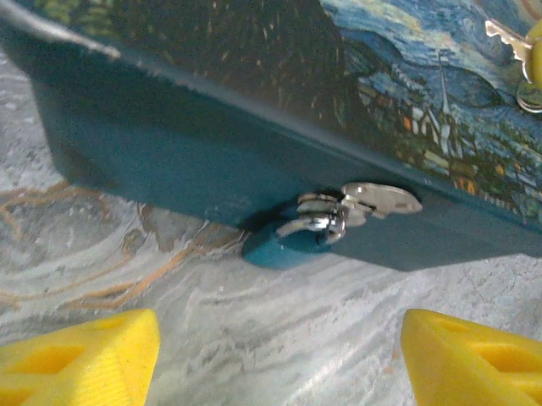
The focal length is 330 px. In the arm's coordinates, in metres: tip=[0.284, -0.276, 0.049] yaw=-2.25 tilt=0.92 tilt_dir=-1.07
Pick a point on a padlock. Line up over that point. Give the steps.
Padlock: pixel (284, 245)
Going straight down, the gripper lands at: (239, 330)
Offset right in the image ≈ 0.003 m
Offset up in the image ≈ 0.025 m
Image right, in the arm's axes = (cos(yaw), sin(yaw)) = (cos(-2.25), sin(-2.25)) = (-0.628, -0.778)
Image up, in the arm's axes = (-sin(yaw), cos(yaw)) = (0.778, -0.628)
Move = offset right × image right + offset up × image up = 0.003 × (-0.628, -0.778) + 0.025 × (0.778, -0.628) = (0.018, -0.018) m
Goal = tip + move = (0.284, -0.276) + (0.018, -0.018) = (0.302, -0.294) m
Length of the move = √(0.018² + (-0.018)²) = 0.025 m
Lined up before moving (within 0.02 m)? 0.025 ≥ 0.02, so no
